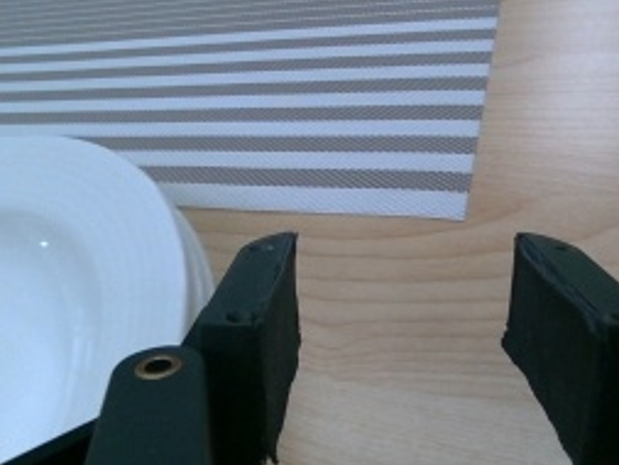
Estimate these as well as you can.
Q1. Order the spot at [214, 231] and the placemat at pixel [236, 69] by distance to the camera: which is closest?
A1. the spot at [214, 231]

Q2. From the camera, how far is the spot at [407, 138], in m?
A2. ~0.237 m

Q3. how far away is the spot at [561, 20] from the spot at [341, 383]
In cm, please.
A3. ~22.4 cm

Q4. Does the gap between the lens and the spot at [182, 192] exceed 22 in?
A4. nope

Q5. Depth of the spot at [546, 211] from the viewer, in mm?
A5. ~191 mm

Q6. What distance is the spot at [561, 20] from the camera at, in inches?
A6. ~10.5 in

